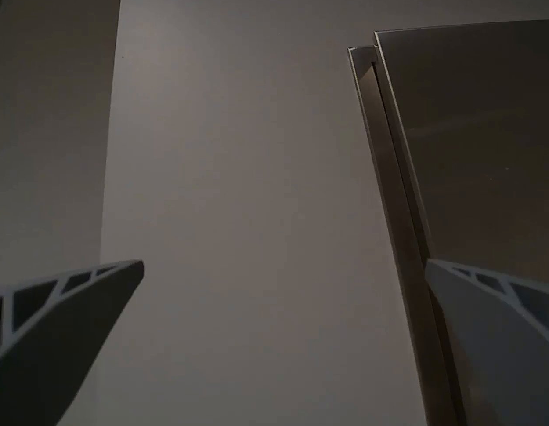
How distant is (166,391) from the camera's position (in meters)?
0.382

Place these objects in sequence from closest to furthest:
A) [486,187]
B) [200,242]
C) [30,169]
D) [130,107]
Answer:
1. [486,187]
2. [200,242]
3. [130,107]
4. [30,169]

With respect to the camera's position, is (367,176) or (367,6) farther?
(367,6)

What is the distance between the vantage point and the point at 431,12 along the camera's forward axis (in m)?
0.511

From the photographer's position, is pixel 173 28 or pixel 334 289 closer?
pixel 334 289

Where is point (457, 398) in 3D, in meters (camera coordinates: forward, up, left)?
(0.337, -0.149, -0.144)

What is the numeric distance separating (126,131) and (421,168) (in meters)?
0.317

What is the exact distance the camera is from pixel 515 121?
390mm

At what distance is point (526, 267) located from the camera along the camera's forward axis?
34.6 cm

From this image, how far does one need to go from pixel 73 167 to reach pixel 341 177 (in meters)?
0.538

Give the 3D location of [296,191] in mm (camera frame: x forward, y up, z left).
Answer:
(437, 20, -23)

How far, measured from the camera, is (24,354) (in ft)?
0.241

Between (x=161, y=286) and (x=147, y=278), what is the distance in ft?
0.055

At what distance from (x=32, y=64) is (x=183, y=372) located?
76.3 centimetres

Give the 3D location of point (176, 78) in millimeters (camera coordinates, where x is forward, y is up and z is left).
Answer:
(490, 156, 117)

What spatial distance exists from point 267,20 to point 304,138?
179 mm

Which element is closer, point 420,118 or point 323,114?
point 420,118

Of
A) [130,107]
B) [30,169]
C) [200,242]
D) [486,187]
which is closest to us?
[486,187]

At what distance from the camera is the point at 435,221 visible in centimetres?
36.1

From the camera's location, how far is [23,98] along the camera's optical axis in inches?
31.82

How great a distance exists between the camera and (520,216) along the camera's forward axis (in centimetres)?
36.0

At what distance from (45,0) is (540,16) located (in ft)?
3.287

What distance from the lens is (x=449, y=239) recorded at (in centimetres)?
35.6
